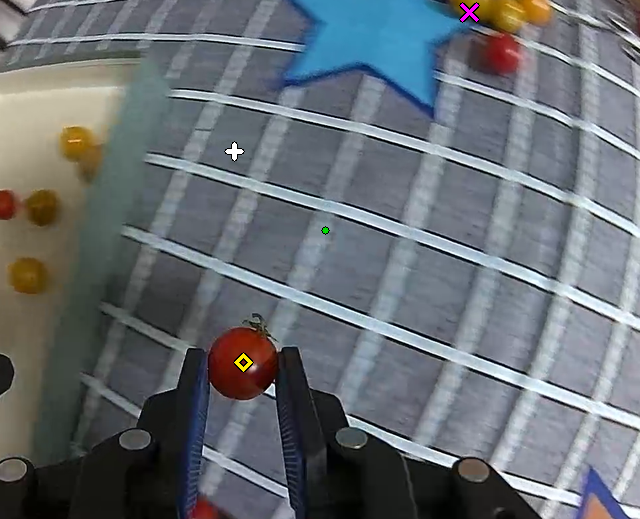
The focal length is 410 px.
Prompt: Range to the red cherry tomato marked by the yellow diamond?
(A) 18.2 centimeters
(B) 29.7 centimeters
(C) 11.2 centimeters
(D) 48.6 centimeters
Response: C

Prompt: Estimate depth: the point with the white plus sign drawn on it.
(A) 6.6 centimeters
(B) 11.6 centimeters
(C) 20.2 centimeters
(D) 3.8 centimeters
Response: C

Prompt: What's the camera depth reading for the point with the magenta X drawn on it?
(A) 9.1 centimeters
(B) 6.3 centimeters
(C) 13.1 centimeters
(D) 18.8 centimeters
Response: D

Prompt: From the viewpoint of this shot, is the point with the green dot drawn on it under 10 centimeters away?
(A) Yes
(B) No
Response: B

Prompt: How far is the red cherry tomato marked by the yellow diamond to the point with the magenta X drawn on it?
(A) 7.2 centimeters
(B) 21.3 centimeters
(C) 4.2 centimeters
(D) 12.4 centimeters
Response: B

